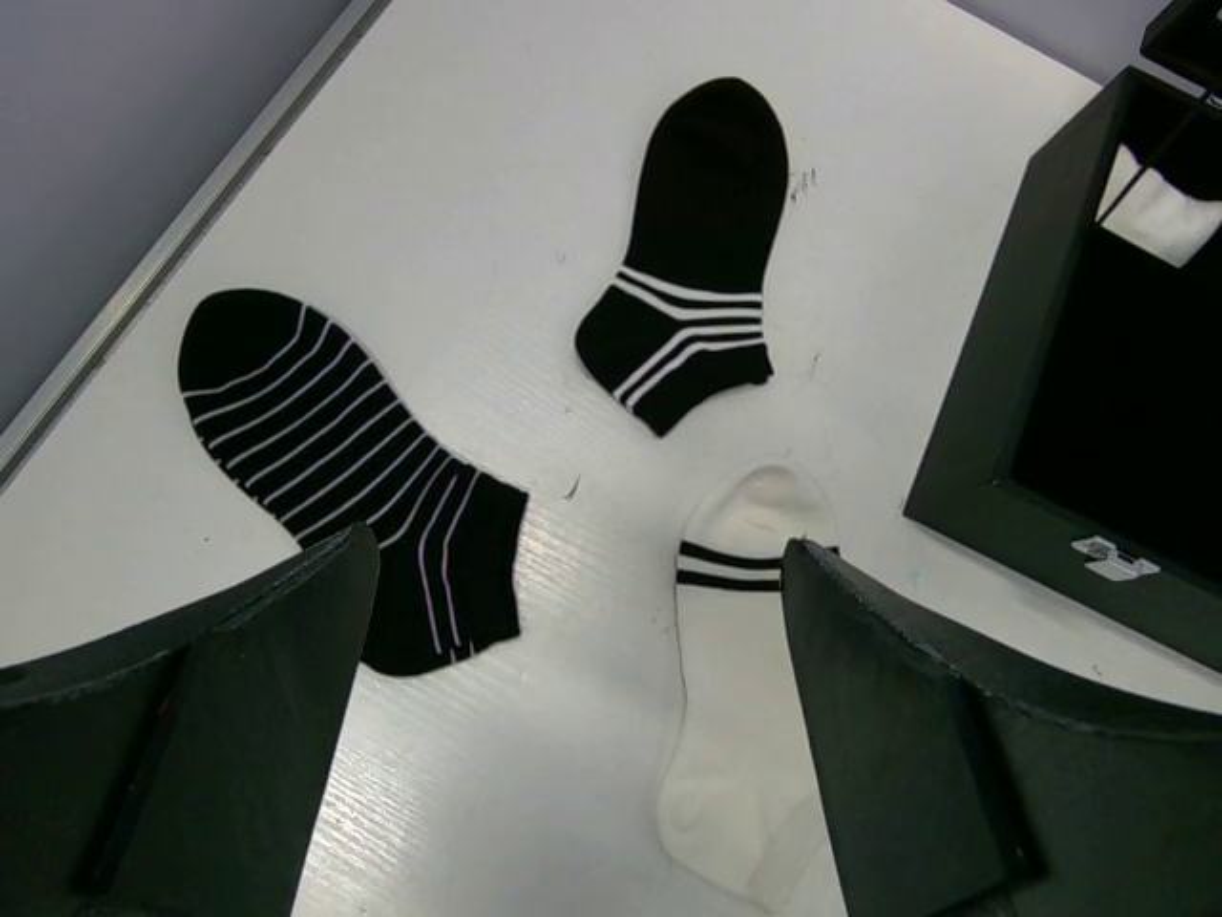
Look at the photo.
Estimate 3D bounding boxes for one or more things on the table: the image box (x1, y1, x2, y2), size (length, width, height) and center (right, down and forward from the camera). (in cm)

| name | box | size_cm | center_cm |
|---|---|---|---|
| black striped sock | [575, 78, 789, 436] | [19.4, 9.4, 1.6] | [4.8, -10.8, 39.0] |

